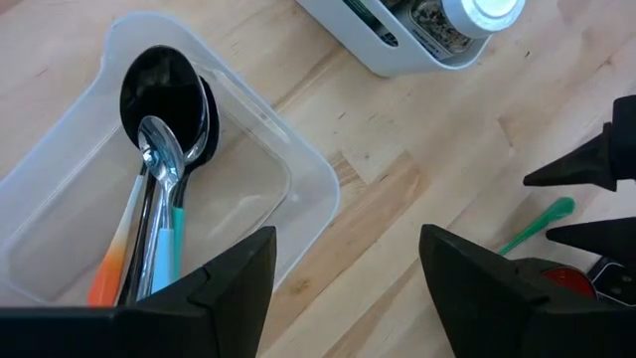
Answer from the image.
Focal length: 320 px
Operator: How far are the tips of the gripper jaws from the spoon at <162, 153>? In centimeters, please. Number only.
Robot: 14
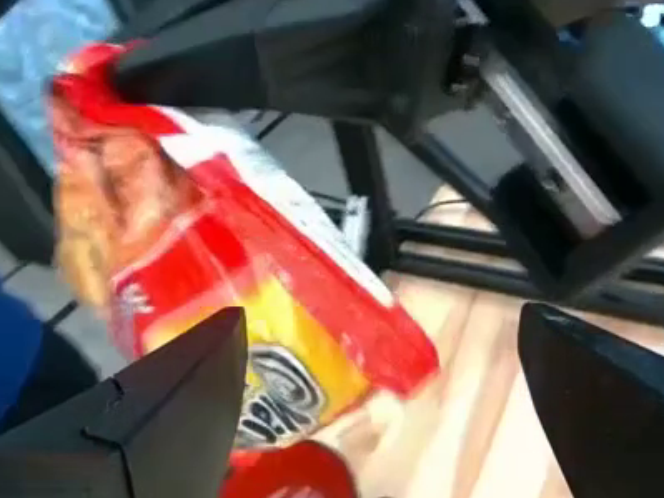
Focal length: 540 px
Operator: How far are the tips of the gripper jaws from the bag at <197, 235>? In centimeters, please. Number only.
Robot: 5
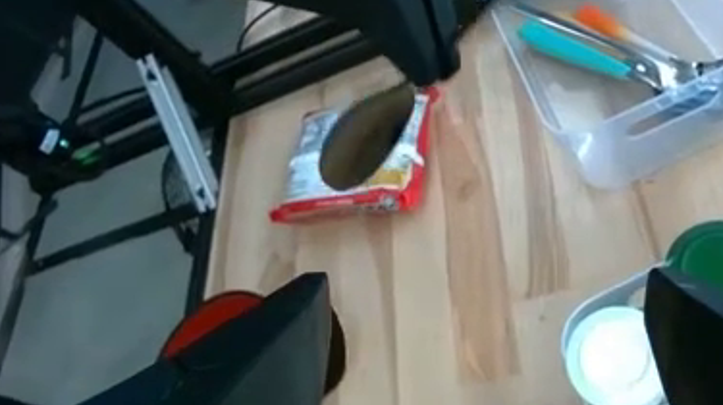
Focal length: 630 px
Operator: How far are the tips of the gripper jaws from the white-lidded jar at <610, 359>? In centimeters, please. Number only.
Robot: 17
